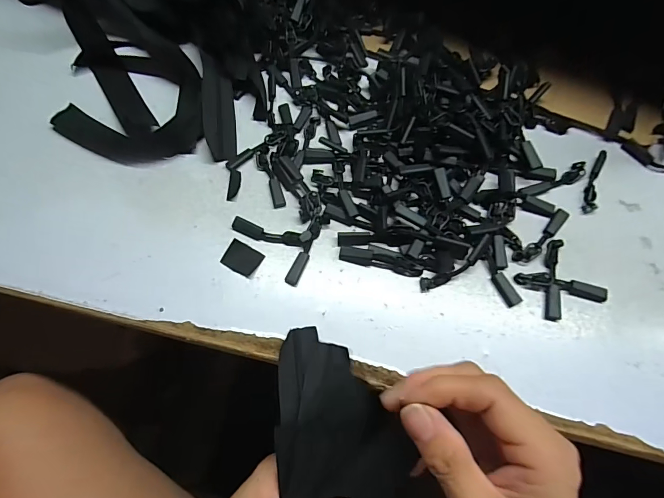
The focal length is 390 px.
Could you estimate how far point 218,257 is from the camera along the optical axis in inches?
10.70

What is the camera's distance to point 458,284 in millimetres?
272

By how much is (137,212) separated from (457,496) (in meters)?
0.271

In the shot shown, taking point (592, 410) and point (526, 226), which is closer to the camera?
point (592, 410)

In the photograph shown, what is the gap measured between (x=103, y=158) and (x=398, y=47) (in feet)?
0.876

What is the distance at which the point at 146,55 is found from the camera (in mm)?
352

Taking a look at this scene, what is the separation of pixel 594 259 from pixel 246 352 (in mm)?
249

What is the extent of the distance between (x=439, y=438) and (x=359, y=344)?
0.086m

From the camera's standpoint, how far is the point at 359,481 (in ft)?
0.652

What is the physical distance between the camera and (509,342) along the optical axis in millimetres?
257

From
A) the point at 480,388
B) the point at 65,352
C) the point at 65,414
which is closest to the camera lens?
the point at 480,388

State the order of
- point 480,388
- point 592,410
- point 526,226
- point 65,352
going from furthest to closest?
point 65,352 > point 526,226 > point 592,410 > point 480,388

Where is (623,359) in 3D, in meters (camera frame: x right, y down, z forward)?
(0.185, 0.070, 0.256)

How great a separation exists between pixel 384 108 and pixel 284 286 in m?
0.167

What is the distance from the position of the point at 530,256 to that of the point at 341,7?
0.266m

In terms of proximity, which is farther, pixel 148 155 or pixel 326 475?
pixel 148 155

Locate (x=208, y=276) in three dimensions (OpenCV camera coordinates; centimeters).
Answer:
(-8.7, 1.9, 26.7)

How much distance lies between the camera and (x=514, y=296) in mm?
267

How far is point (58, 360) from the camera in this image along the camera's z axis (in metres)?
0.950

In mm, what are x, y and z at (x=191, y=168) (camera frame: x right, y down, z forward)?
(-113, -64, 304)

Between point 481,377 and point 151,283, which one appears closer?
point 481,377

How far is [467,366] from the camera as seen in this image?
200 millimetres

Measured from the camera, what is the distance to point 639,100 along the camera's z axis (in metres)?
0.334
